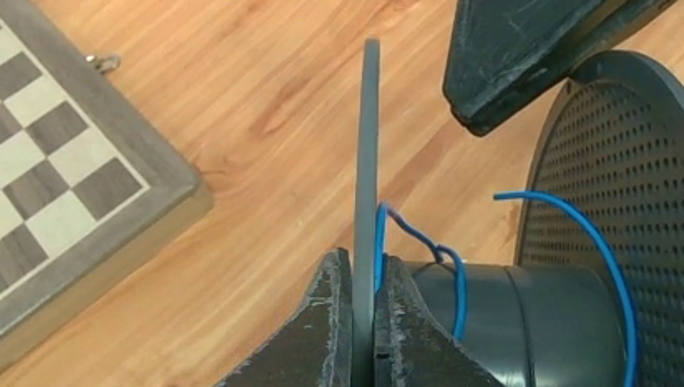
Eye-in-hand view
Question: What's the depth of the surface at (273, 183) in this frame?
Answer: 16.3 in

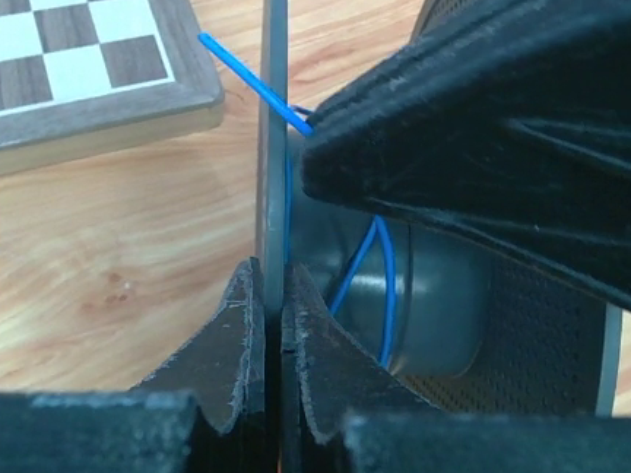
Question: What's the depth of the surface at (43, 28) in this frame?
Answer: 12.9 in

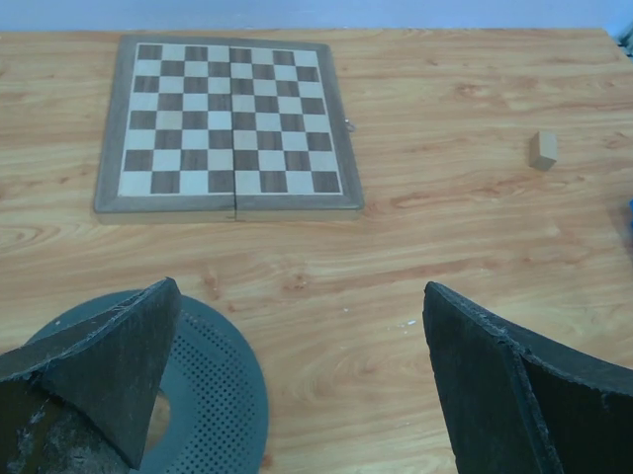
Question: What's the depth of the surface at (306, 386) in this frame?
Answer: 15.5 in

